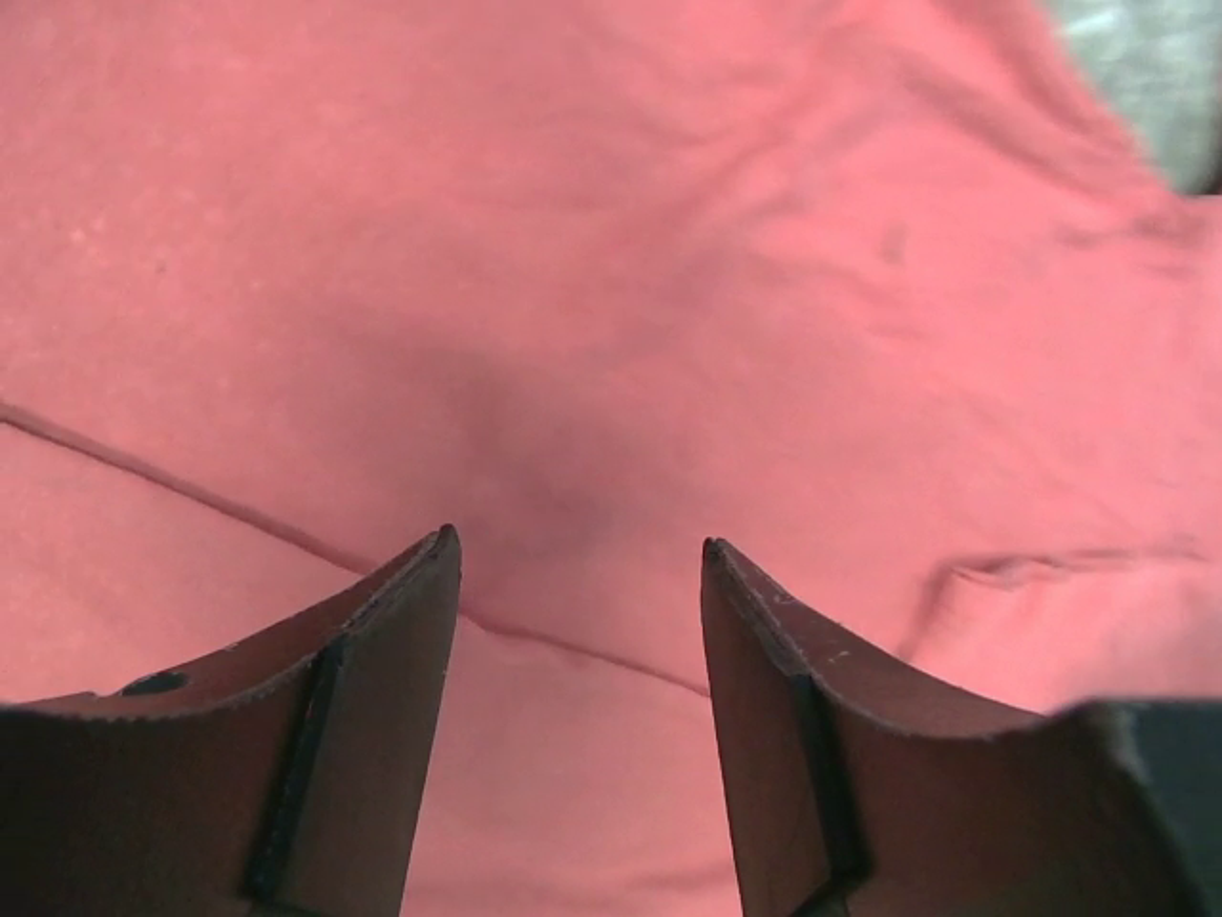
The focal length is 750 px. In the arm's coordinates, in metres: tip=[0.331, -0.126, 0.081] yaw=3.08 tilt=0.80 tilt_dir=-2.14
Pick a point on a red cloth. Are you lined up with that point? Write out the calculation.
Red cloth: pixel (600, 285)
Where the gripper would land if lowered straight down: (478, 481)
Error right in the picture ~ 0.036 m
Error up in the picture ~ 0.054 m
Picture right, in the arm's axes = (cos(yaw), sin(yaw)) = (cos(3.08), sin(3.08)) = (-0.998, 0.062)
Picture up, in the arm's axes = (-sin(yaw), cos(yaw)) = (-0.062, -0.998)
Move = error right * picture right + error up * picture up = 0.036 * (-0.998, 0.062) + 0.054 * (-0.062, -0.998) = (-0.039, -0.052) m
Goal = tip + move = (0.331, -0.126) + (-0.039, -0.052) = (0.292, -0.178) m
Length of the move = sqrt((-0.039)**2 + (-0.052)**2) = 0.065 m
Lined up (within 0.02 m)? 0.065 >= 0.02, so no
